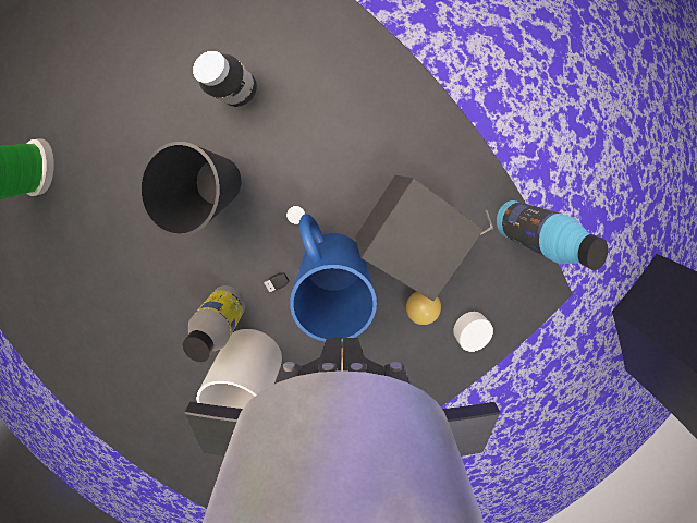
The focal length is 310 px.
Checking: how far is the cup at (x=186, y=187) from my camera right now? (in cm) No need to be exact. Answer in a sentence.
From the viewpoint of this photo, the cup at (x=186, y=187) is 30 centimeters away.
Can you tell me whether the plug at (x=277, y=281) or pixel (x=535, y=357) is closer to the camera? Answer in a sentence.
Weighing the plug at (x=277, y=281) against pixel (x=535, y=357) for camera distance, the nearer is the plug at (x=277, y=281).
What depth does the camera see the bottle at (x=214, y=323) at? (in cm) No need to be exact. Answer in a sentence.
The distance from the camera to the bottle at (x=214, y=323) is 29 centimeters.
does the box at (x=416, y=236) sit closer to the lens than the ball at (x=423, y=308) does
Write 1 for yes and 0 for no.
1
